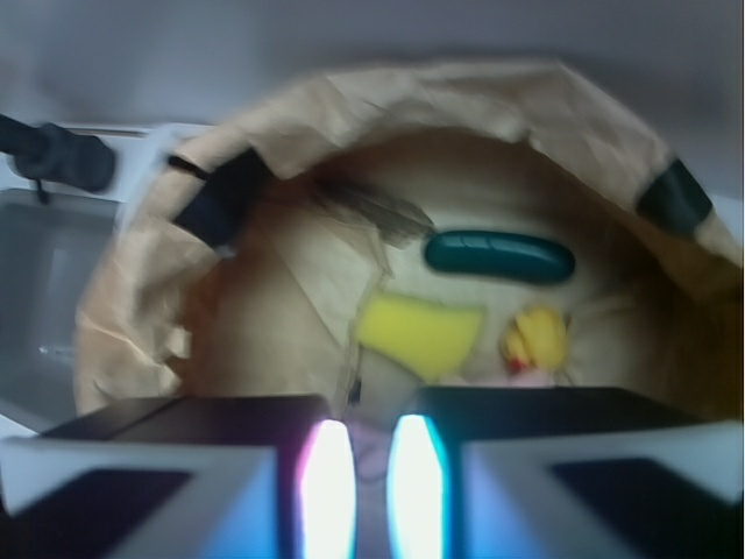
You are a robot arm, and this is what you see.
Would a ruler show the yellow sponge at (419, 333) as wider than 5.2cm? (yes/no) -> no
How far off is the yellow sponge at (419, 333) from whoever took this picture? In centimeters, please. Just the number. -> 21.0
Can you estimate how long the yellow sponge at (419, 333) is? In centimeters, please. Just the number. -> 6.3
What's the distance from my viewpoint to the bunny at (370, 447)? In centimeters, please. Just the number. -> 21.4
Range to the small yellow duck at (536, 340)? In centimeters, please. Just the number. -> 18.2
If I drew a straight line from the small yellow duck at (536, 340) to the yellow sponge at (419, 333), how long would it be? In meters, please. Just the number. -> 0.059
